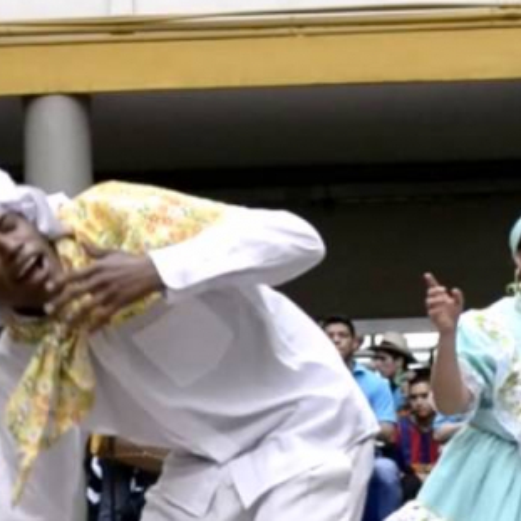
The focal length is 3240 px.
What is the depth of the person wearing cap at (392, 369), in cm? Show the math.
Opposite edges: (378, 334), (402, 398)
Actual size ≈ 35.7 cm
Apparent size = √((402 - 378)² + (398 - 334)²) = 68 px
Distance from the camera = focal length × actual size / apparent size = 3240 × 35.7 / 68 = 1701.0 cm
